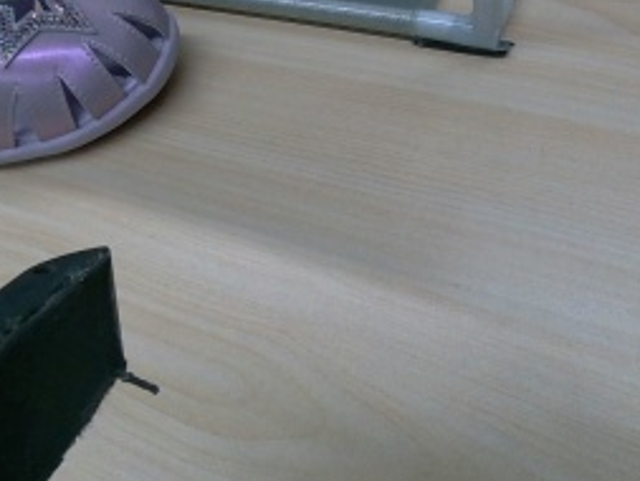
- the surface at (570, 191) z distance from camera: 17.7 centimetres.
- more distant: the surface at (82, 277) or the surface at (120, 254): The surface at (120, 254).
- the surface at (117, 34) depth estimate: 20.8 centimetres.
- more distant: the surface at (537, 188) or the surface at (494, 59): The surface at (494, 59).
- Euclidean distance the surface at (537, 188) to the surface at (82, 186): 16.6 centimetres.
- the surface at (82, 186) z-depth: 21.3 centimetres.
